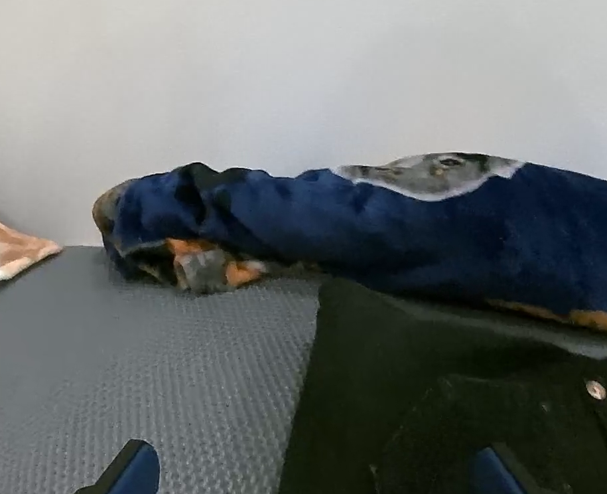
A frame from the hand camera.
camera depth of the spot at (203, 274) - 31.2 cm
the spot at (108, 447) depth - 17.3 cm
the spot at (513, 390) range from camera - 16.8 cm
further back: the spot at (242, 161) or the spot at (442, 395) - the spot at (242, 161)
